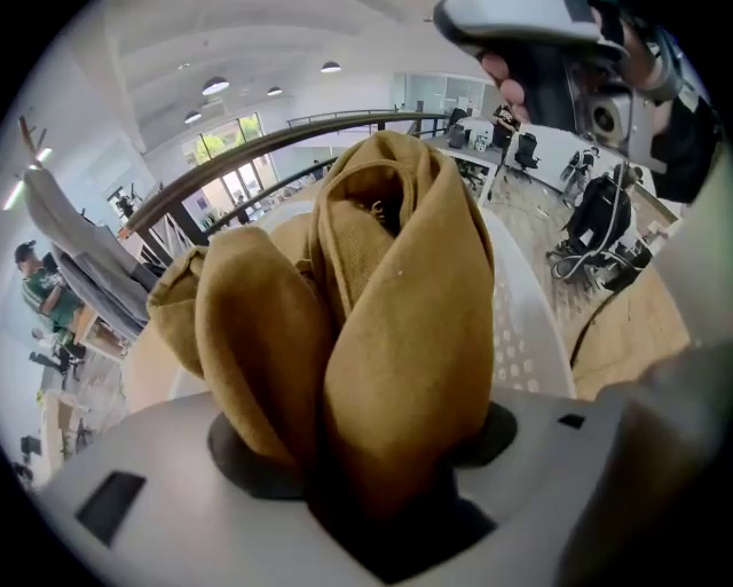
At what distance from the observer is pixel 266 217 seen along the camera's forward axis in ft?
1.847

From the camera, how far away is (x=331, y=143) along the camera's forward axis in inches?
219.05

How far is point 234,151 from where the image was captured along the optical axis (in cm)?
45.1

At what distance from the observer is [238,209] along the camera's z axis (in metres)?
0.613

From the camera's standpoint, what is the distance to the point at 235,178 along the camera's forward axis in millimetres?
4750

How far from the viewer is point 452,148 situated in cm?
124.1
